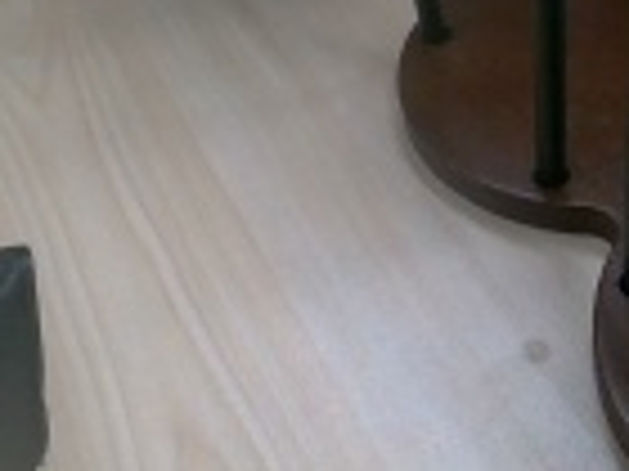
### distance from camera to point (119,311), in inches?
9.9 in

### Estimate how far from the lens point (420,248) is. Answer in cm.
24.4 cm

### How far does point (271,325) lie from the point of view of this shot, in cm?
23.9 cm

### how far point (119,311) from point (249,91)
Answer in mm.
85 mm

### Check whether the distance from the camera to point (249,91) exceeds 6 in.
Yes

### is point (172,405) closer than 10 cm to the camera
No

